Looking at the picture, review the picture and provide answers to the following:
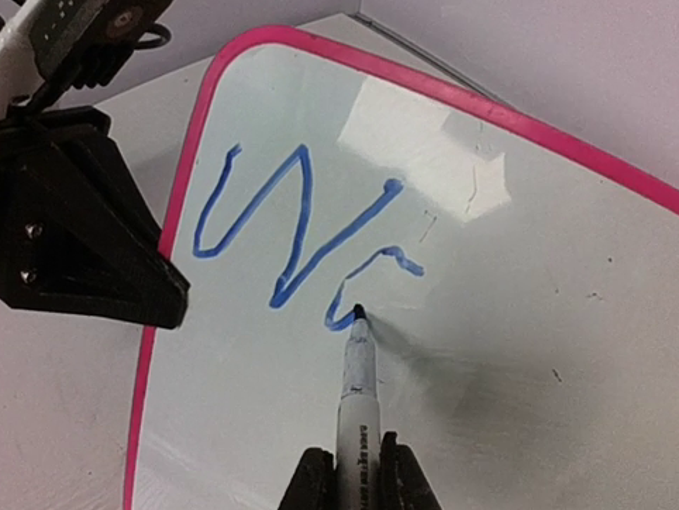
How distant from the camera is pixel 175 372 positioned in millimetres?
180

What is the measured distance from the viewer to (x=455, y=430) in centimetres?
14.0

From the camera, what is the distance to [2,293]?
0.532 feet

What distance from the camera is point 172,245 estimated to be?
0.538 feet

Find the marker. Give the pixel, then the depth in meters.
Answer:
[354,378], 0.118 meters

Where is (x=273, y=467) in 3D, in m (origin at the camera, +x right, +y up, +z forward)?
(-0.025, -0.081, 0.173)

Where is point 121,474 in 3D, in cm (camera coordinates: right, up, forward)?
(-14.2, -14.5, 27.6)

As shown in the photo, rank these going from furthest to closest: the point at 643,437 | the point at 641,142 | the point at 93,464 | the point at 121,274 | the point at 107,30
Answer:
the point at 641,142, the point at 93,464, the point at 121,274, the point at 107,30, the point at 643,437

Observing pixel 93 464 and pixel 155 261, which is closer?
pixel 155 261

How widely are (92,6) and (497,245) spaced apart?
0.463 ft

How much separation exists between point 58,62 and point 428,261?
0.136 metres

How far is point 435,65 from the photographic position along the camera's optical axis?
606 mm

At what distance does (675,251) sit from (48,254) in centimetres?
20.6

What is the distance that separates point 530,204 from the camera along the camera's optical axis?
0.117 m

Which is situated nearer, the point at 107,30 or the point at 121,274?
the point at 107,30

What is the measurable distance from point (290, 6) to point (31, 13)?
0.557 metres

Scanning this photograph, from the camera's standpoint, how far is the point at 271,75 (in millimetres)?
135

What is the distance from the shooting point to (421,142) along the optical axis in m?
0.124
